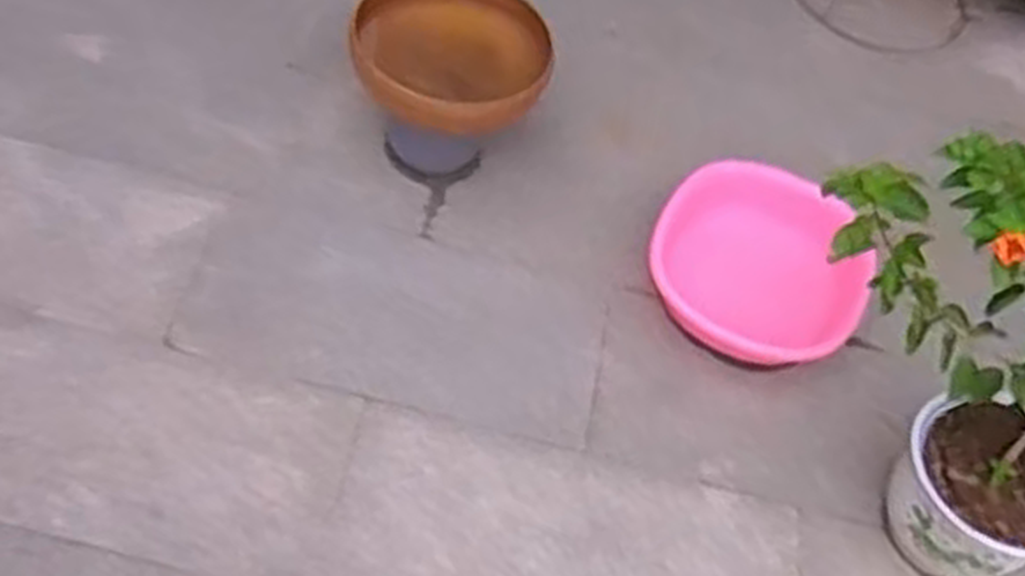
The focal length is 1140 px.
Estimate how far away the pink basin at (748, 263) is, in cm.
167.5
